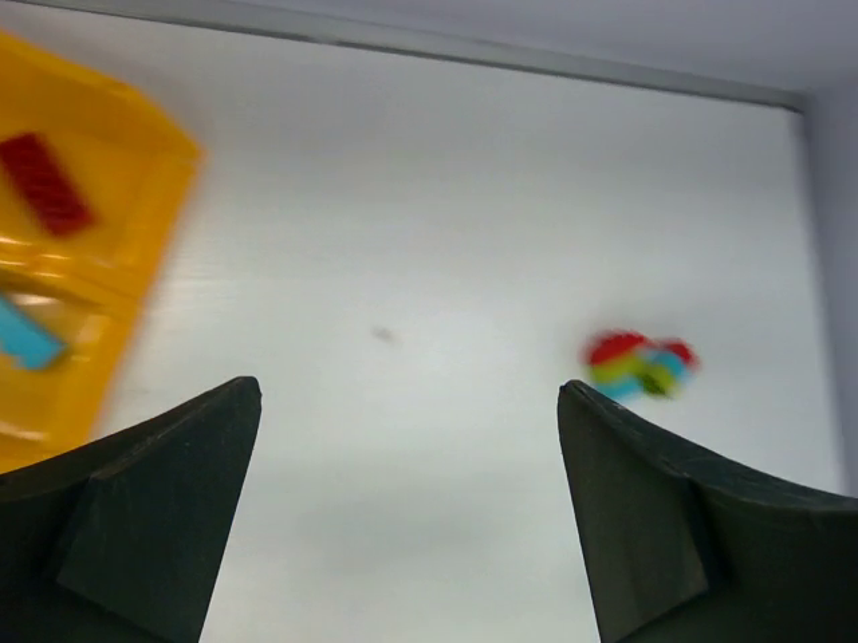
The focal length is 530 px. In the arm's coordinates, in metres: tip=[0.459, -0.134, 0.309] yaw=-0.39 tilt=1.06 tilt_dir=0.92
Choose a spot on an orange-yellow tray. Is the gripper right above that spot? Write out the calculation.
Orange-yellow tray: at (129, 161)
Going straight down, the gripper lands at: (266, 392)
Error right in the image ≈ -0.105 m
Error up in the image ≈ 0.167 m
Image right, in the arm's axes = (cos(yaw), sin(yaw)) = (cos(-0.39), sin(-0.39)) = (0.925, -0.380)
Image up, in the arm's axes = (-sin(yaw), cos(yaw)) = (0.380, 0.925)
Move = error right × image right + error up × image up = -0.105 × (0.925, -0.380) + 0.167 × (0.380, 0.925) = (-0.034, 0.194) m
Goal = tip + move = (0.459, -0.134) + (-0.034, 0.194) = (0.425, 0.060) m
Distance to move = √((-0.034)² + 0.194²) = 0.197 m
Lined up (within 0.02 m)? 0.197 ≥ 0.02, so no
